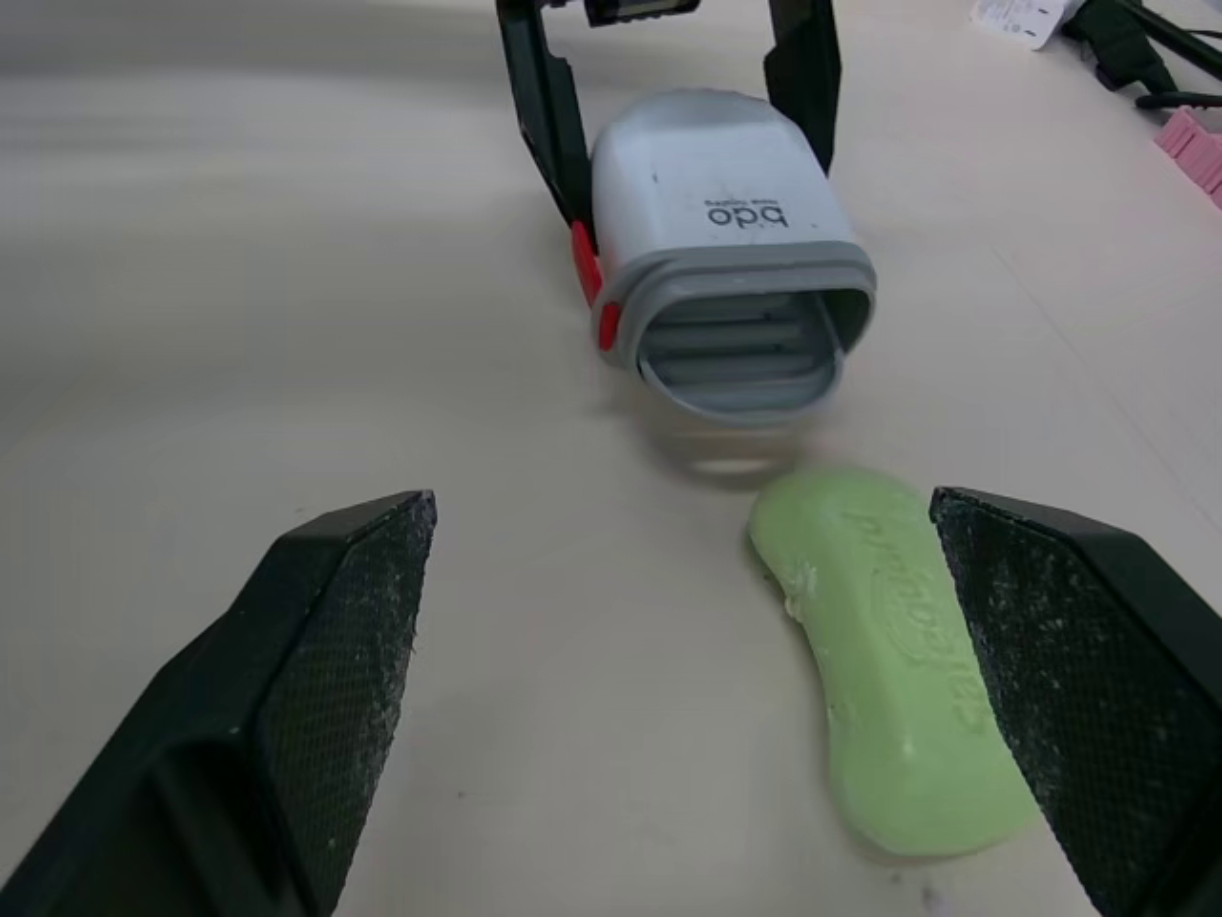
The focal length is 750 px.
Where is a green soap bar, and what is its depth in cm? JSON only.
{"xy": [927, 782], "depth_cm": 13.5}
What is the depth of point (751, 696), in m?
0.163
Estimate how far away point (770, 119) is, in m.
0.197
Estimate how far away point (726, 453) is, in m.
0.204
